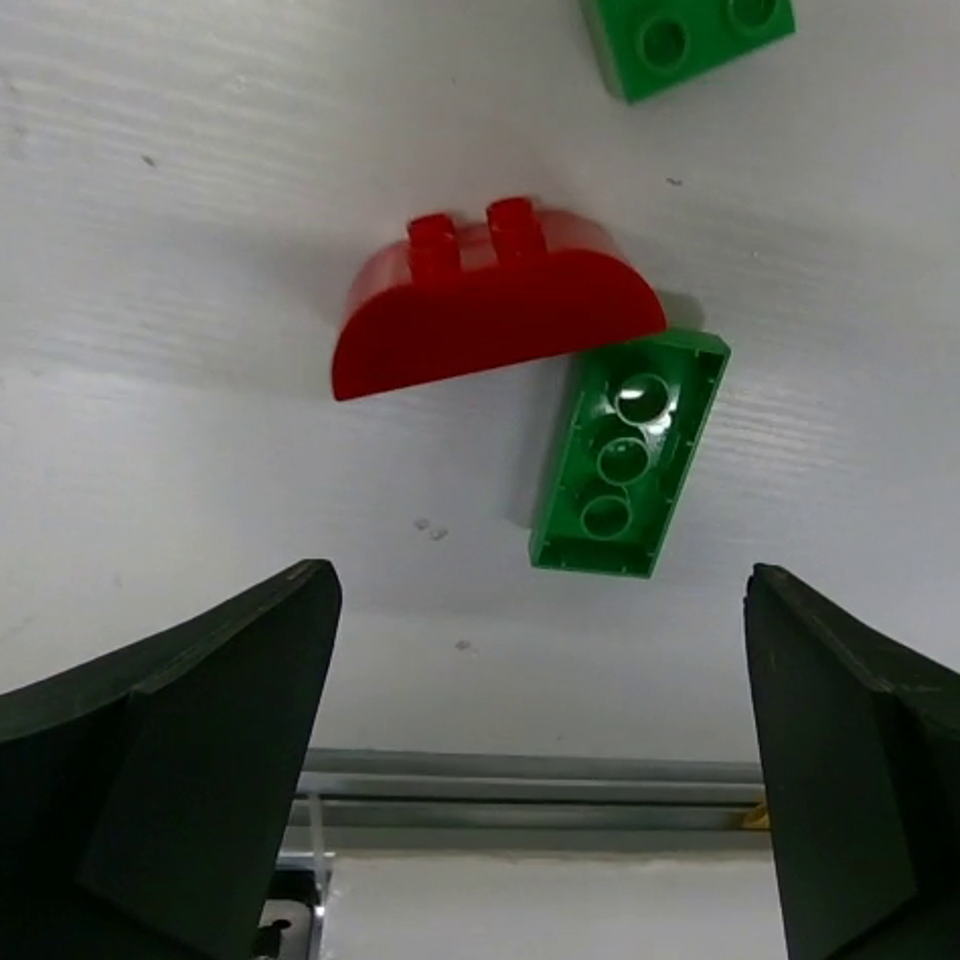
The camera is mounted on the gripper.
(1) Along the approach axis only, how far from the fingertips to the upturned green brick @ (630, 450)? Give it in inches. Just the number.
Solution: 1.8
(2) What is the lateral distance, with direction, from the gripper tips to the red arched brick @ (493, 308)? Give it in inches. Just the number. Use signs: + is right.
Solution: -0.2
(3) Find the distance between the red arched brick @ (493, 308) and the camera. Give it in inches. Just the number.
Solution: 5.6
(4) How far is the upturned green brick @ (630, 450) laterally from where the fingertips are? Give it in inches. Just the number. Count right as positive.
Solution: 0.9
